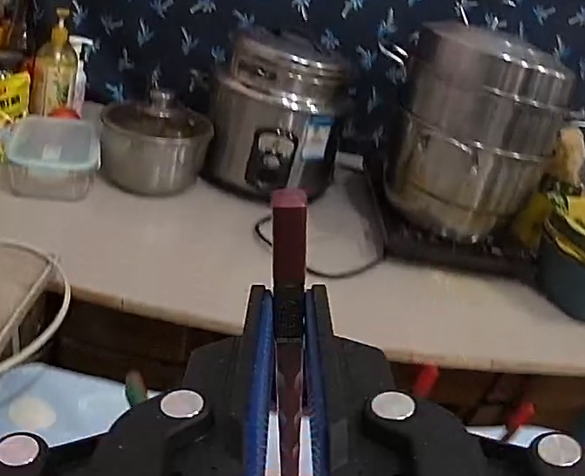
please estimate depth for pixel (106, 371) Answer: 80.3 cm
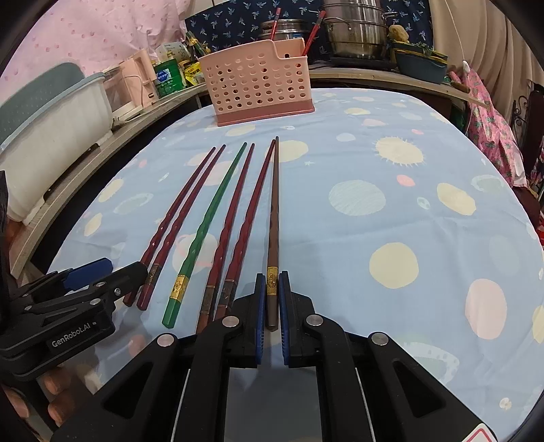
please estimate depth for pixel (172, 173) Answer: 26.4 cm
